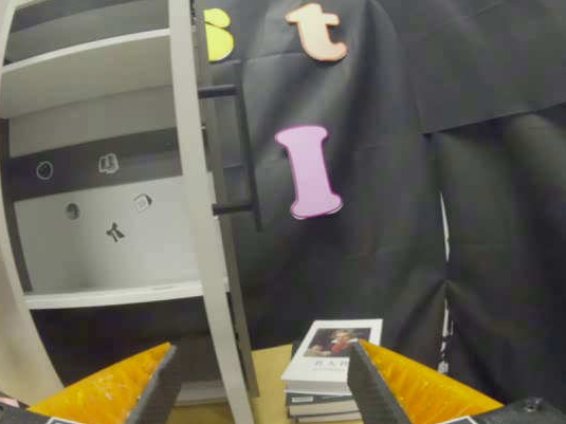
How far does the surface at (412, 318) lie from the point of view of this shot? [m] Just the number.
1.130
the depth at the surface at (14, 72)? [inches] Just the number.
15.0
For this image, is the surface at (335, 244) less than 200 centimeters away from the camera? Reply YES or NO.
YES
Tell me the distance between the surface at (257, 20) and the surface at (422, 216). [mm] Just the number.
943
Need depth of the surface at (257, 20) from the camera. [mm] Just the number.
996
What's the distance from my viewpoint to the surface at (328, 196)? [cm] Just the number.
102.0
